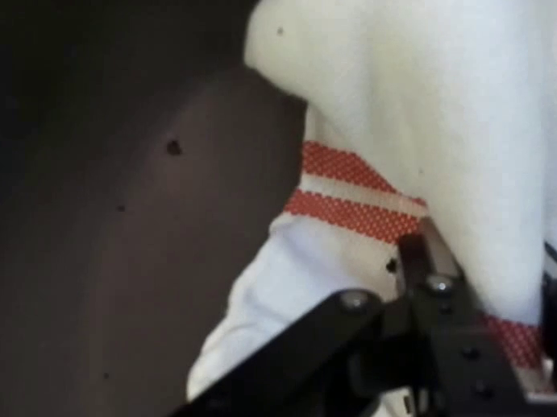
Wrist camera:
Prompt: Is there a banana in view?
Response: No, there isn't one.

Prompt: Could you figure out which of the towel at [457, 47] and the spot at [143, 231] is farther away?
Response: the spot at [143, 231]

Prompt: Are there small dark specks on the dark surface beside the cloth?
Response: Yes, there are a few.

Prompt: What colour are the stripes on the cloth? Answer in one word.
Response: Red

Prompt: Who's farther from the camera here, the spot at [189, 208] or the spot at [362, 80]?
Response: the spot at [189, 208]

